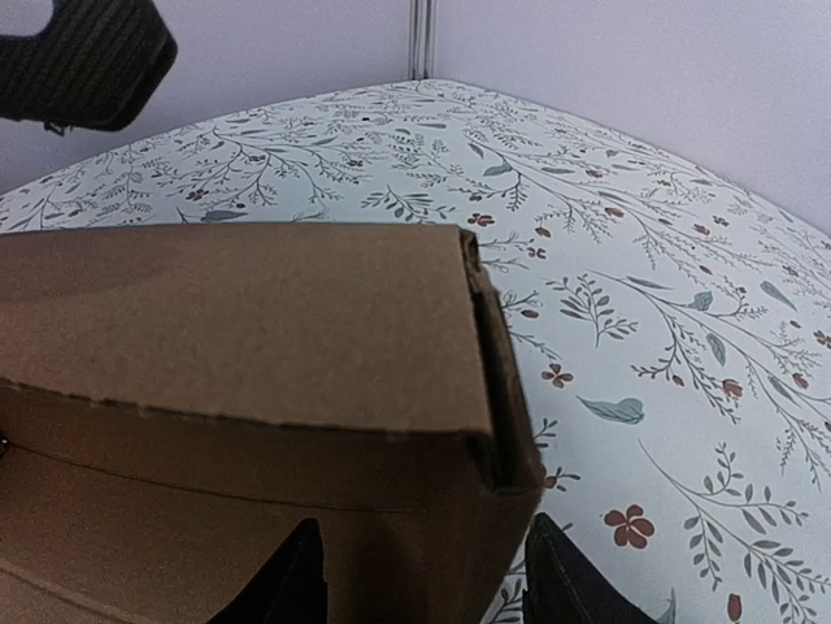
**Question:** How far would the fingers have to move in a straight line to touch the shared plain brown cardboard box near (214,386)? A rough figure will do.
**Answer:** Roughly 3 in.

